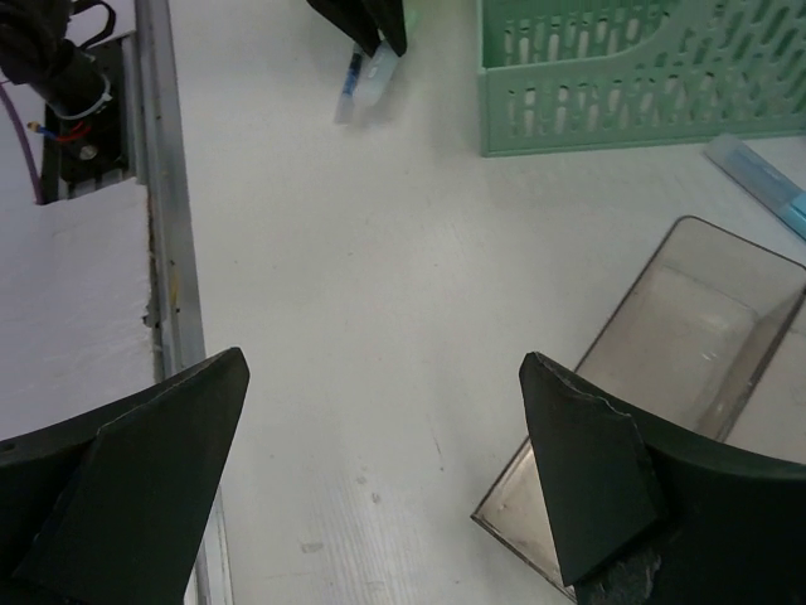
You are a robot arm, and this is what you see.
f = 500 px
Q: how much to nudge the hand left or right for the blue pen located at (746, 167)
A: right 10.3 in
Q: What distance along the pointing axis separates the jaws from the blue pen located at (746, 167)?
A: 9.2 in
